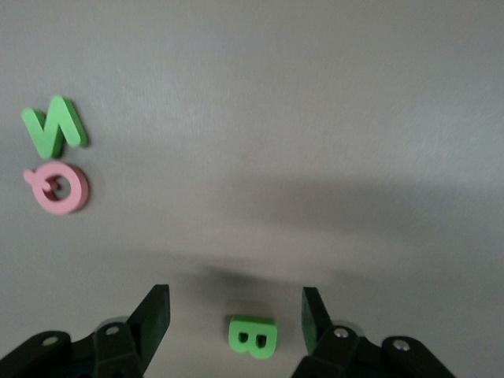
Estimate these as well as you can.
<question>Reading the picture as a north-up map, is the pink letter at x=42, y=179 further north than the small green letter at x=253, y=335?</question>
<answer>yes</answer>
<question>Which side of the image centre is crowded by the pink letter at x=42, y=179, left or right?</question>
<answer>left</answer>
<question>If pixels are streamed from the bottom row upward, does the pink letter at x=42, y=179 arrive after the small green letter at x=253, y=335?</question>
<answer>yes</answer>
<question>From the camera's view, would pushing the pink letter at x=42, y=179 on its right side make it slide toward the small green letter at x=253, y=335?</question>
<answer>no</answer>
